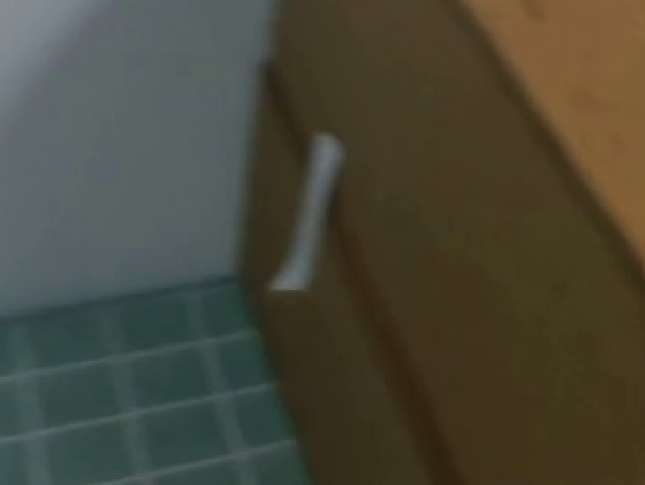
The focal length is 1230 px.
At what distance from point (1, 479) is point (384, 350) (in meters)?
0.220

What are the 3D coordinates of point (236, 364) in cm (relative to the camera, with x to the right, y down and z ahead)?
(-4.5, 6.4, 64.5)

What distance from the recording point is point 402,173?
0.427 meters

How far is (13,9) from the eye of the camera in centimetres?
51.0

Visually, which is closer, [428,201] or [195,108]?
[428,201]

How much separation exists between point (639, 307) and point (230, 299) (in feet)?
1.333

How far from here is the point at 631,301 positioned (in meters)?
0.296

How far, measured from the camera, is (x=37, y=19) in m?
0.517

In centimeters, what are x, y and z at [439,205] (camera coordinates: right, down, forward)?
(3.8, -1.2, 39.9)

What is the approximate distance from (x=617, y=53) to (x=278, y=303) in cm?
29.1

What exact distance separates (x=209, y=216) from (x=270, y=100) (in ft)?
0.293

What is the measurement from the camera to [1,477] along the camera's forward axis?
22.81 inches

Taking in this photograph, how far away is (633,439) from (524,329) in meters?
0.057

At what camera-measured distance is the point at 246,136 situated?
0.604m

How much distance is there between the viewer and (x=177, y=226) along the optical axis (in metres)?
0.631

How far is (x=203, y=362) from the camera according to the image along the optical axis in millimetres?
644

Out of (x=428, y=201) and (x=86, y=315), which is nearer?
(x=428, y=201)

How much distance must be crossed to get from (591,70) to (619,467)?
0.111 m

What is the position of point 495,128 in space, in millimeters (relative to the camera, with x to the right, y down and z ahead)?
(50, -33, 356)

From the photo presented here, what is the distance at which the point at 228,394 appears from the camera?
0.628 meters

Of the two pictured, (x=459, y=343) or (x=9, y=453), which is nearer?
(x=459, y=343)
